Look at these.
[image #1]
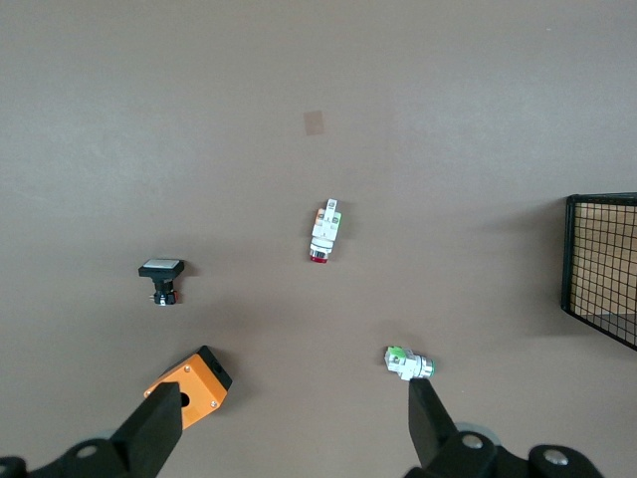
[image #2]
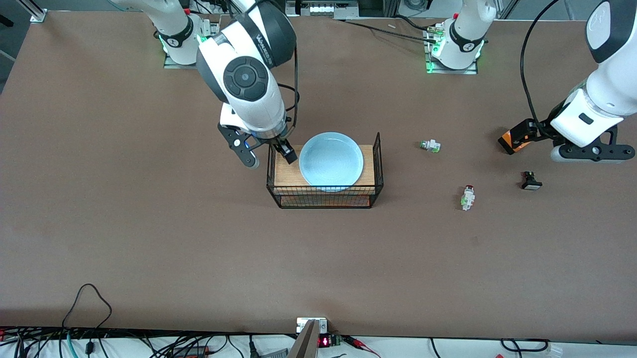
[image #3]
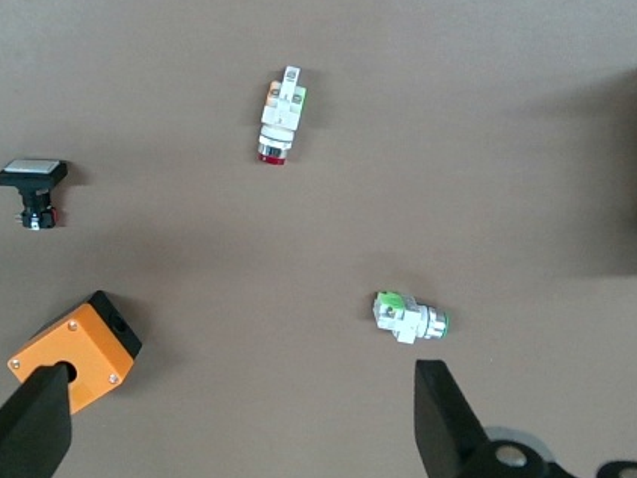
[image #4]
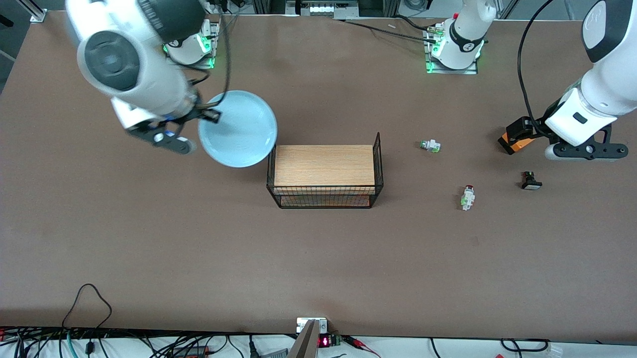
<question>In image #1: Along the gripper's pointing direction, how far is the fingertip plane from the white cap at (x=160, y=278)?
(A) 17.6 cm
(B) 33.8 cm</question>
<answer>B</answer>
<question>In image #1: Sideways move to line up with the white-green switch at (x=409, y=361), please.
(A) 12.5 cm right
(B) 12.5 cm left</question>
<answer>A</answer>
